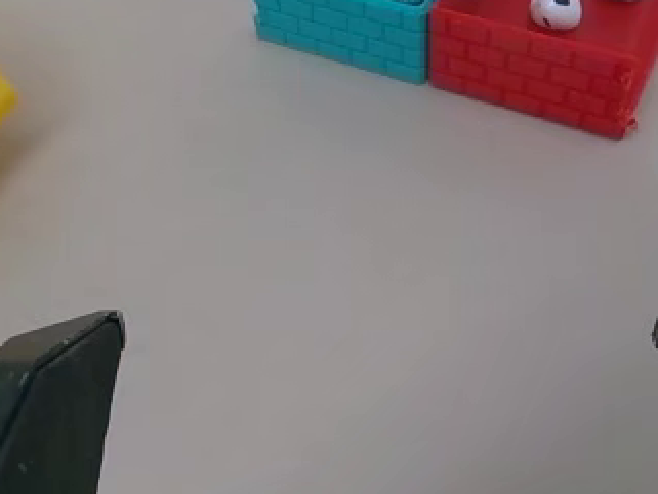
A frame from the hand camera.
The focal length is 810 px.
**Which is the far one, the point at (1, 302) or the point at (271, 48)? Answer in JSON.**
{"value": "point at (271, 48)"}

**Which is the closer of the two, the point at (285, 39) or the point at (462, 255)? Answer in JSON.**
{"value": "point at (462, 255)"}

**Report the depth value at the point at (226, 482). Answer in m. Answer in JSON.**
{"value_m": 0.218}

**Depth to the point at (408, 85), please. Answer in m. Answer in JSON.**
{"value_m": 0.295}

